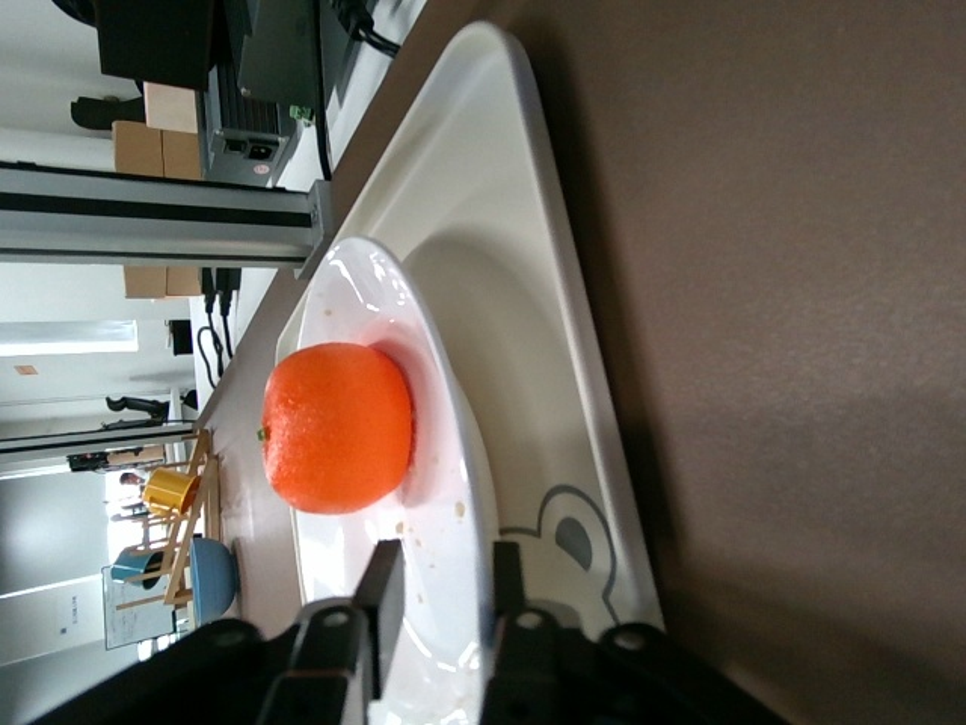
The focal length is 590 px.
Teleop here, how wide is the orange at <337, 414> so I can set the jaws? About 6.0 cm
